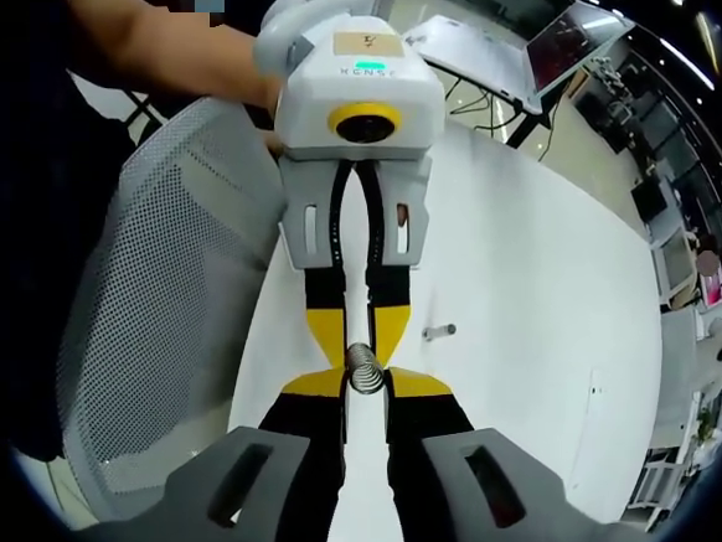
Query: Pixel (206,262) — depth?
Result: 0.234 meters
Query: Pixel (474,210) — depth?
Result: 0.374 meters
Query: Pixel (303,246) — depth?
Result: 0.145 meters
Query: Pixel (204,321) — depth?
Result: 0.241 meters
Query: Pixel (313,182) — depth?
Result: 0.141 meters
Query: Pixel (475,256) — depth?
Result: 0.345 meters
